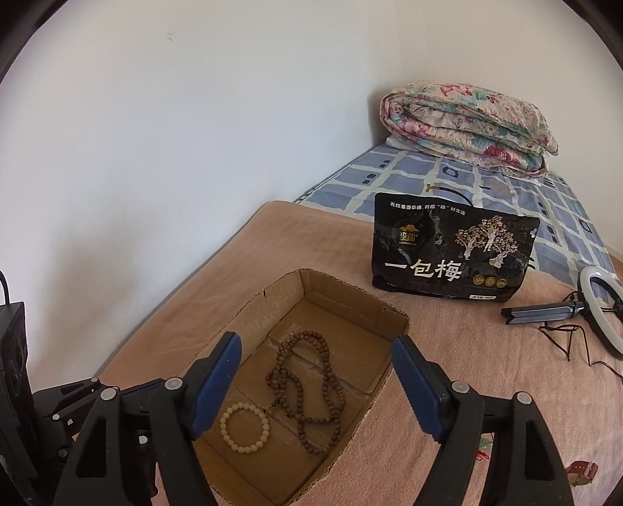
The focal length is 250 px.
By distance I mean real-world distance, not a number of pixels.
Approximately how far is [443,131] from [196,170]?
0.858 m

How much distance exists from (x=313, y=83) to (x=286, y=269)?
0.520 meters

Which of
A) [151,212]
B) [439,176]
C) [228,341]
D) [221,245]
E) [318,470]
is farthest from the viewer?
[439,176]

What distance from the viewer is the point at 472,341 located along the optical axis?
0.867 ft

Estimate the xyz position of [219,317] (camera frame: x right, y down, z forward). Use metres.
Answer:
(-0.142, 0.097, 0.350)

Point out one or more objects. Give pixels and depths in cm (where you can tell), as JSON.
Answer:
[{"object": "small tripod", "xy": [598, 307]}, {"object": "black snack bag", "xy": [451, 254], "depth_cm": 29.1}, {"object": "cream bead bracelet", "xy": [245, 422]}, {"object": "long brown bead necklace", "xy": [308, 384]}, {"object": "folded floral quilt", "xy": [467, 123], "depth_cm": 69.0}, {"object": "open cardboard box", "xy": [249, 307], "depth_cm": 28.4}]

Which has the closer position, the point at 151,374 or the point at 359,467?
the point at 359,467

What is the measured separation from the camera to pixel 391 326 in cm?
26.8

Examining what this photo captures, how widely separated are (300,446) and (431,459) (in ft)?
0.467

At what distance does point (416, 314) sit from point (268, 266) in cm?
25.4

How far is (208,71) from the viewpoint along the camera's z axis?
0.328m

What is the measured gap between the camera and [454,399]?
0.062 metres

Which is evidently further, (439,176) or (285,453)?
(439,176)

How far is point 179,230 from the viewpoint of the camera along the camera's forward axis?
1.318ft

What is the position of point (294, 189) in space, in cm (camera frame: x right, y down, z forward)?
(-4.5, -17.1, 64.3)

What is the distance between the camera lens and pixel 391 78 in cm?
94.4

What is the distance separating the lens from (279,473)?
0.566ft

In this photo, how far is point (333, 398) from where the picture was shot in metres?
0.236
